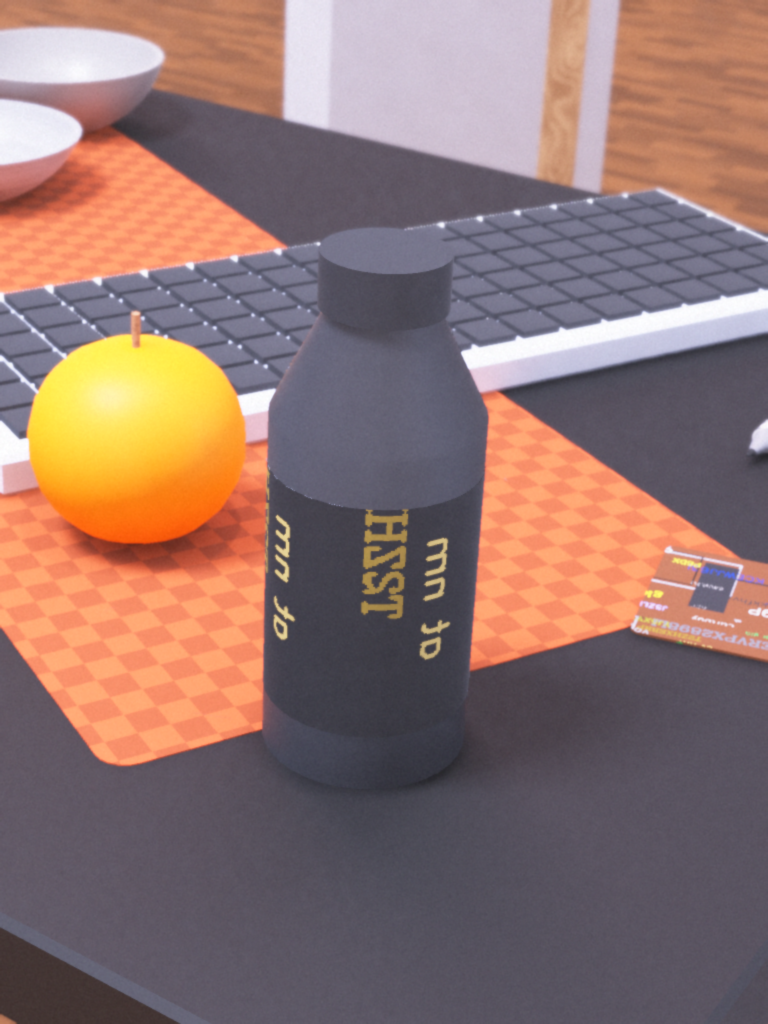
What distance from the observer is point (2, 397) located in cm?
59.8

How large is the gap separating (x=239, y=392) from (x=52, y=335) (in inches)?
3.02

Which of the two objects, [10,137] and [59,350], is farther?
[10,137]

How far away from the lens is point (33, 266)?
750mm

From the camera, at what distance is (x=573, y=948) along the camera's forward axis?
40.3 centimetres

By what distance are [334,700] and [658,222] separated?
402mm

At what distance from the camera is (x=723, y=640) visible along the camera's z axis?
1.695ft

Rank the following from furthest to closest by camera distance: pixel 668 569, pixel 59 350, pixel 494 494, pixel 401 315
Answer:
pixel 59 350 > pixel 494 494 > pixel 668 569 > pixel 401 315

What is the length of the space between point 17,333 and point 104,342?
11.9 centimetres

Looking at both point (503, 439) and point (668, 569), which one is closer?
point (668, 569)

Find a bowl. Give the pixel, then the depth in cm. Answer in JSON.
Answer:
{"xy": [78, 63], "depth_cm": 95.9}

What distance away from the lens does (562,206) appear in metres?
0.79

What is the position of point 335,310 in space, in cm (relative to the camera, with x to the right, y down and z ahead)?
(-1.1, -4.4, 40.8)

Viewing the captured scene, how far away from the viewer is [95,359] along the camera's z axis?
0.53 metres

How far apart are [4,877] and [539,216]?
0.45 m

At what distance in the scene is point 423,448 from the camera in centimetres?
41.1

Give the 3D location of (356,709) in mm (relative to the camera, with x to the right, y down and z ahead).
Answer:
(-6, 46, 439)

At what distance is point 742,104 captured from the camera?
3747mm
